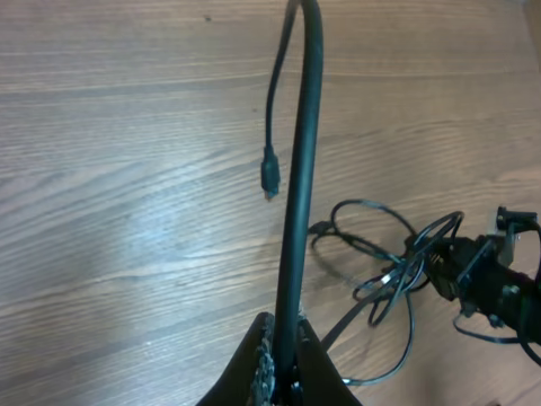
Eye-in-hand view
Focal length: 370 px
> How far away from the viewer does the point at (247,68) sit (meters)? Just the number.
0.510
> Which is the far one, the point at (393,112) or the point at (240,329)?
point at (393,112)
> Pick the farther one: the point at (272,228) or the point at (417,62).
point at (417,62)
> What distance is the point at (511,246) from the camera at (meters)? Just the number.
0.417
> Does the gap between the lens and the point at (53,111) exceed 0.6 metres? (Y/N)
N.
